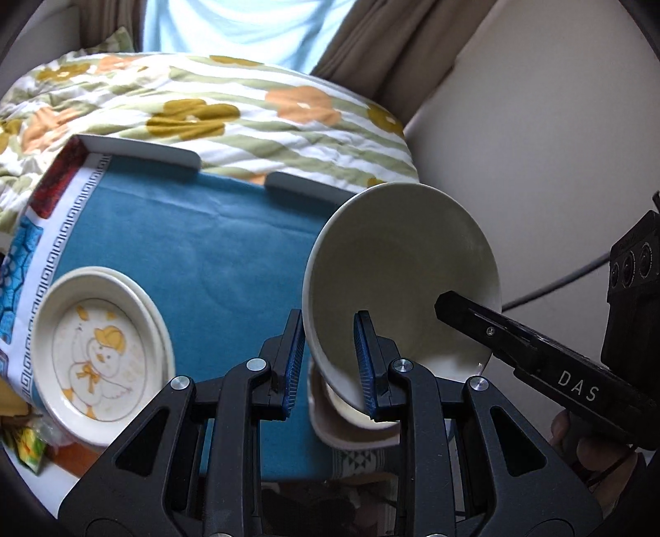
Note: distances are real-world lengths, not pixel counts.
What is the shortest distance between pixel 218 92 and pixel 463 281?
93.5 cm

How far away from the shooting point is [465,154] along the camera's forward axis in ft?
2.605

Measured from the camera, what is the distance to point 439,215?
5.09 inches

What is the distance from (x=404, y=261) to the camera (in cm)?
14.9

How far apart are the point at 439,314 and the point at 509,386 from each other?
0.633 metres

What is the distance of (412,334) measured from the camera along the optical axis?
0.484 ft

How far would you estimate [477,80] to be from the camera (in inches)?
28.62

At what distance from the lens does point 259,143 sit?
2.071 feet

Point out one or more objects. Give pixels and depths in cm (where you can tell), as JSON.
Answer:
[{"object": "blue-clothed table", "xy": [198, 252], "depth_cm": 27.7}, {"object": "wall", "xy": [536, 145], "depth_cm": 50.1}, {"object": "yellow packet", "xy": [29, 450]}]

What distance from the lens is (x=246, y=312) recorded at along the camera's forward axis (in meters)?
0.268

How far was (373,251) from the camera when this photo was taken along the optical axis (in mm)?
145

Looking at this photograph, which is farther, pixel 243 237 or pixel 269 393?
pixel 243 237

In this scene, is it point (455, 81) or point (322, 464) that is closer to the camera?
point (322, 464)

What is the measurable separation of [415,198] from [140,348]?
0.265 metres

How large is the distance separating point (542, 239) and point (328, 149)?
27.01 inches

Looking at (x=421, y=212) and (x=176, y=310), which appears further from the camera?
(x=176, y=310)

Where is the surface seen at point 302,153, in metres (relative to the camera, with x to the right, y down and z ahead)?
(-0.084, -0.299, 0.711)

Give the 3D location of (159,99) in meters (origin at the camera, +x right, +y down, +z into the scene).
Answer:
(-0.568, -0.510, 0.578)
